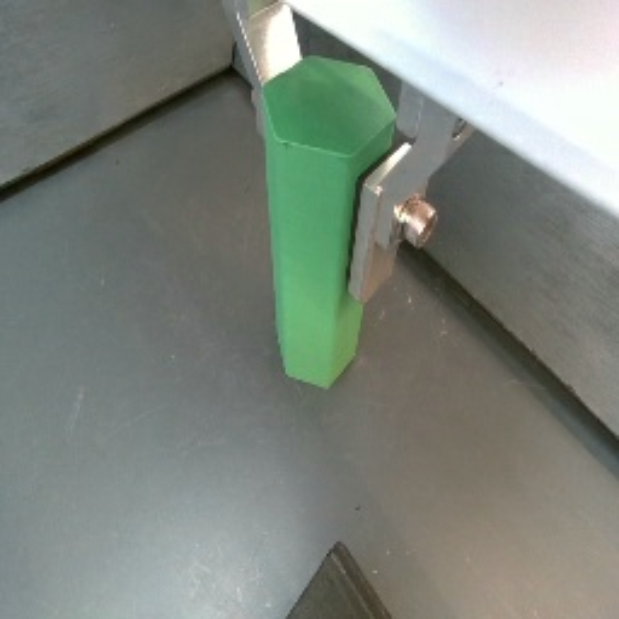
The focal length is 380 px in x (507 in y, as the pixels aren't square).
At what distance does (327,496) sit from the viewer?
15.9 centimetres

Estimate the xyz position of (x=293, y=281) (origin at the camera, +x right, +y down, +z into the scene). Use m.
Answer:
(-0.003, -0.009, 0.146)

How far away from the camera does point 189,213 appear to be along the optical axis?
0.763 feet

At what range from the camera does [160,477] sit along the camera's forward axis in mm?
162

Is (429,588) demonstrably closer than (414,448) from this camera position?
Yes

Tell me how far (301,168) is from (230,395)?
97 millimetres

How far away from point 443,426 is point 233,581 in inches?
4.07

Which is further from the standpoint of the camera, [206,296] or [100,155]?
[100,155]

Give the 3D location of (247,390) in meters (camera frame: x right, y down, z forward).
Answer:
(-0.026, 0.028, 0.180)

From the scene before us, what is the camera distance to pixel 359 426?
17.3 cm

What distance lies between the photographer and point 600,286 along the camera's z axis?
6.48 inches

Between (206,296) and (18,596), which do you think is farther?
(206,296)

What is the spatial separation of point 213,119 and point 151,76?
0.048m

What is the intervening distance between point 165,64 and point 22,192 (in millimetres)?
116

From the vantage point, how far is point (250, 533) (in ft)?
0.499

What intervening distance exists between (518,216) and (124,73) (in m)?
0.256

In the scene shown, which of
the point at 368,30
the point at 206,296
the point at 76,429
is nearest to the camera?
the point at 368,30

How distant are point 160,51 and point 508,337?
0.873 feet

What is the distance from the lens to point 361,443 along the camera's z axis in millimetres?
170

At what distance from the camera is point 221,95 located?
29.1 centimetres

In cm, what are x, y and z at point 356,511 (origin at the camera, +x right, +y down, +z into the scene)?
(2.3, 6.2, 15.7)

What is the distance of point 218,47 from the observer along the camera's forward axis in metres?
0.290

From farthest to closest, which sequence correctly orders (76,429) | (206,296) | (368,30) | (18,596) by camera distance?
(206,296) > (76,429) > (18,596) > (368,30)
